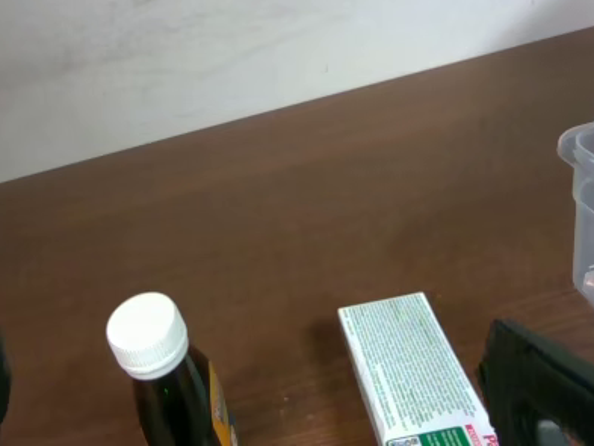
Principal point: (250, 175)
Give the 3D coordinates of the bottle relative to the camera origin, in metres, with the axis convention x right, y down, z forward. (-0.026, 0.089, 0.186)
